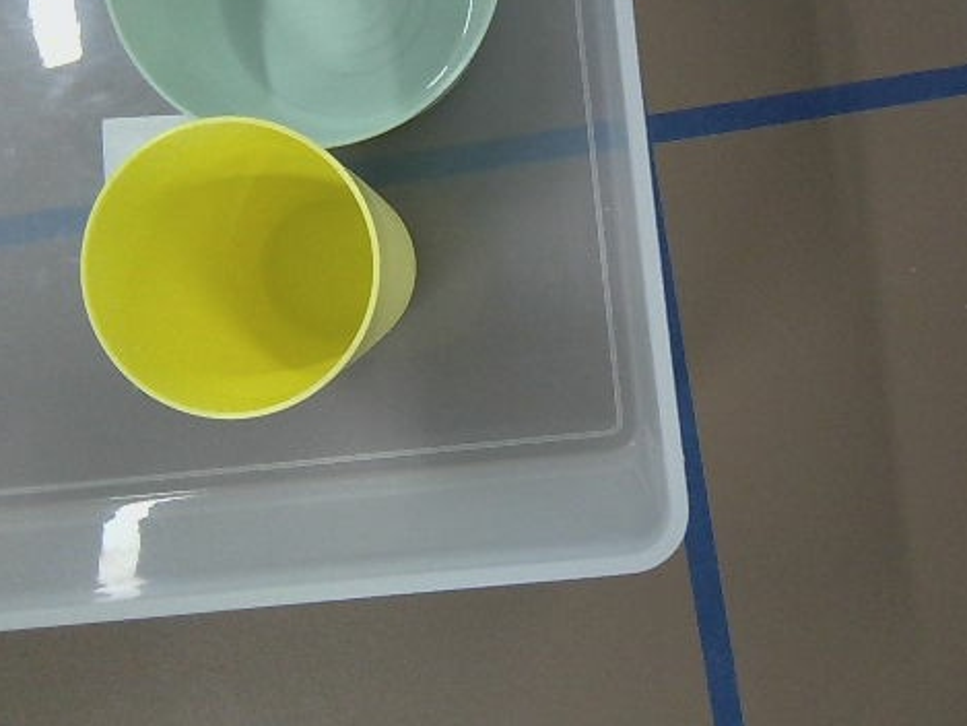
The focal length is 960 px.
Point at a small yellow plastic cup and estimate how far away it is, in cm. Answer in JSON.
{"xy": [244, 269], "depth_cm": 31.4}
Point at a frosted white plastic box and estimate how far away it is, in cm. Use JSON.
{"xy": [497, 448], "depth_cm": 32.4}
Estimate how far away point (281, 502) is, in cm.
32.2
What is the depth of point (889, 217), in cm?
32.4
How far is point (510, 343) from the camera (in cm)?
32.5
